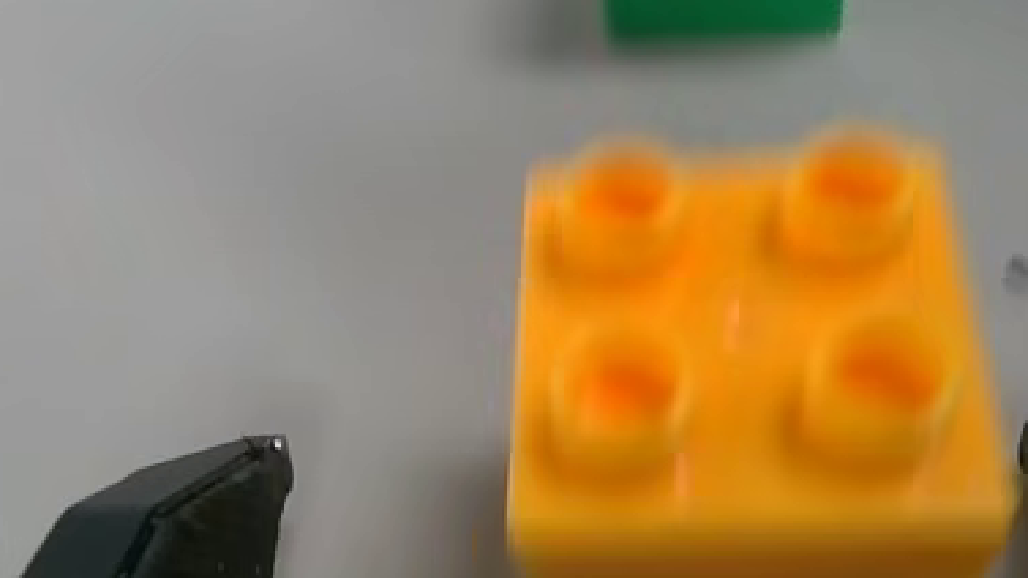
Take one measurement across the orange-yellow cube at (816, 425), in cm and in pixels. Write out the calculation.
Real span: about 3.2 cm
Opposite edges: (516, 425), (996, 425)
Apparent span = 996 - 516 = 480 px
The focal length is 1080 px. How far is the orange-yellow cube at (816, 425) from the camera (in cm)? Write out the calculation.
Depth = focal length * real span / apparent span = 1080 * 3.2 / 480 = 7.2 cm
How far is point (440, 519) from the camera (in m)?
0.10
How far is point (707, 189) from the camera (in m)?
0.09
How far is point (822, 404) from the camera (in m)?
0.07
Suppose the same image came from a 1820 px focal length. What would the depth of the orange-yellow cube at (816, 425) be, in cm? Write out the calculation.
Depth = focal length * real span / apparent span = 1820 * 3.2 / 480 = 12.1 cm
